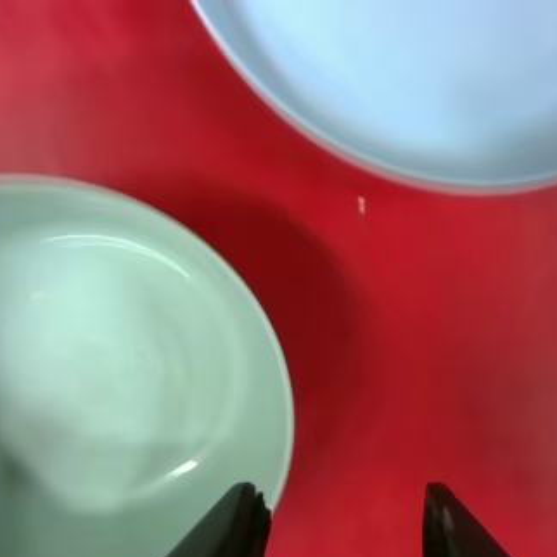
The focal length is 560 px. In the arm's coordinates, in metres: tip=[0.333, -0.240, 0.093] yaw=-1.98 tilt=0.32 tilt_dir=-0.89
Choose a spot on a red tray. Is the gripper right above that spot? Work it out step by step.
Red tray: pixel (535, 348)
Spot straight below the gripper: (298, 363)
Offset right in the image ≈ 0.086 m
Offset up in the image ≈ 0.002 m
Image right, in the arm's axes = (cos(yaw), sin(yaw)) = (cos(-1.98), sin(-1.98)) = (-0.398, -0.917)
Image up, in the arm's axes = (-sin(yaw), cos(yaw)) = (0.917, -0.398)
Move = offset right × image right + offset up × image up = 0.086 × (-0.398, -0.917) + 0.002 × (0.917, -0.398) = (-0.032, -0.080) m
Goal = tip + move = (0.333, -0.240) + (-0.032, -0.080) = (0.301, -0.320) m
Length of the move = √((-0.032)² + (-0.080)²) = 0.086 m
Lined up (within 0.02 m)? 0.086 ≥ 0.02, so no
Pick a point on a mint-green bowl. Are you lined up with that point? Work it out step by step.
Mint-green bowl: pixel (18, 381)
Spot straight below the gripper: (298, 363)
Offset right in the image ≈ -0.086 m
Offset up in the image ≈ -0.001 m
Image right, in the arm's axes = (cos(yaw), sin(yaw)) = (cos(-1.98), sin(-1.98)) = (-0.398, -0.917)
Image up, in the arm's axes = (-sin(yaw), cos(yaw)) = (0.917, -0.398)
Move = offset right × image right + offset up × image up = -0.086 × (-0.398, -0.917) + (-0.001) × (0.917, -0.398) = (0.033, 0.079) m
Goal = tip + move = (0.333, -0.240) + (0.033, 0.079) = (0.366, -0.161) m
Length of the move = √(0.033² + 0.079²) = 0.086 m
Lined up (within 0.02 m)? 0.086 ≥ 0.02, so no
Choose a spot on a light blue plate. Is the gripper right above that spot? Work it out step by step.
Light blue plate: pixel (483, 71)
Spot straight below the gripper: (298, 363)
Offset right in the image ≈ 0.060 m
Offset up in the image ≈ 0.096 m
Image right, in the arm's axes = (cos(yaw), sin(yaw)) = (cos(-1.98), sin(-1.98)) = (-0.398, -0.917)
Image up, in the arm's axes = (-sin(yaw), cos(yaw)) = (0.917, -0.398)
Move = offset right × image right + offset up × image up = 0.060 × (-0.398, -0.917) + 0.096 × (0.917, -0.398) = (0.064, -0.093) m
Goal = tip + move = (0.333, -0.240) + (0.064, -0.093) = (0.397, -0.333) m
Length of the move = √(0.064² + (-0.093)²) = 0.113 m
Lined up (within 0.02 m)? 0.113 ≥ 0.02, so no
